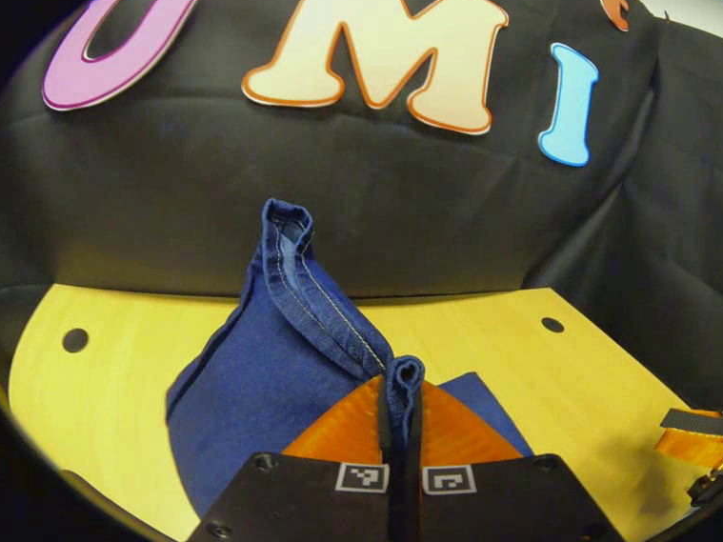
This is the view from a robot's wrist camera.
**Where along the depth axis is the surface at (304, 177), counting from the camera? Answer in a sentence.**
The distance between the camera and the surface at (304, 177) comes out to 13.9 in.

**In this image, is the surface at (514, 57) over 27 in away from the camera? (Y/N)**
N

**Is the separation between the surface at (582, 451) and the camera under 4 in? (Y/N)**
N

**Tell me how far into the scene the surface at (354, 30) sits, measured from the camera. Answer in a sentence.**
The distance between the camera and the surface at (354, 30) comes out to 9.7 in.

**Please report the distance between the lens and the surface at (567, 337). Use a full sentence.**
Measured from the camera, the surface at (567, 337) is 18.8 in away.

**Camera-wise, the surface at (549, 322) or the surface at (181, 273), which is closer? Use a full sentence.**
Of the surface at (549, 322) and the surface at (181, 273), the lower depth value goes to the surface at (181, 273).

